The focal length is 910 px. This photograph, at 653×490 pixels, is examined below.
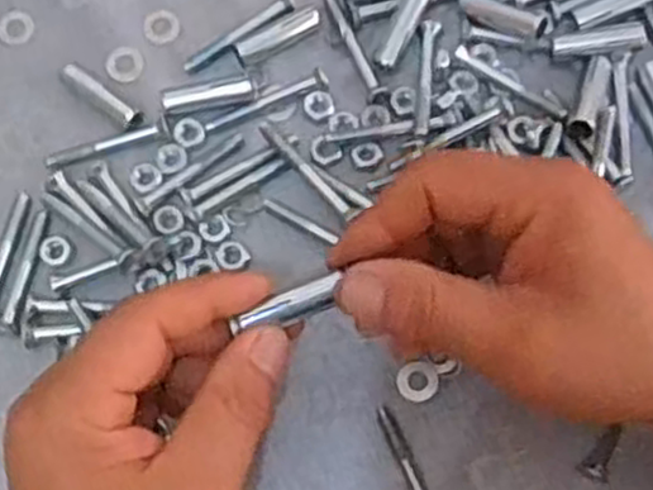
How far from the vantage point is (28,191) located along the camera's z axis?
0.394 metres

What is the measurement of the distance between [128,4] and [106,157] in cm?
7.5

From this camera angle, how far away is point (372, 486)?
35.5cm

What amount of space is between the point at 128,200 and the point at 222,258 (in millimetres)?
47

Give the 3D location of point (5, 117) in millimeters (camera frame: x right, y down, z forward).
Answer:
(-141, -55, 408)

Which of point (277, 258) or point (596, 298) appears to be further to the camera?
point (277, 258)

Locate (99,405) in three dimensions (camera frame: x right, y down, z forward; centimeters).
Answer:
(-6.7, 4.8, 26.6)

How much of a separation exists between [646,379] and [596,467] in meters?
0.088

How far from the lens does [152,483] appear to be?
267 mm

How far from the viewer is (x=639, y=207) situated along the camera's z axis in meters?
0.384

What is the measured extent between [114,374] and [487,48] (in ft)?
0.749

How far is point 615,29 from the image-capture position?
40.7 centimetres

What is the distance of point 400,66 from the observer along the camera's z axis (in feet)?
1.327

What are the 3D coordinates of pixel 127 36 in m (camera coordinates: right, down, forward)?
(-0.088, -0.091, 0.415)

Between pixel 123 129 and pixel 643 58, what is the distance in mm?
227

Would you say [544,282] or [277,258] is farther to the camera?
[277,258]

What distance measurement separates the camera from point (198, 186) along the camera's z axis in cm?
39.0

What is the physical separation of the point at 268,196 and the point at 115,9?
11.1 centimetres

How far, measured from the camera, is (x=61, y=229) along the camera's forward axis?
38.8cm

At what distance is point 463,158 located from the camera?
29.1 centimetres

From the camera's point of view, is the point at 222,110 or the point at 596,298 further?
the point at 222,110
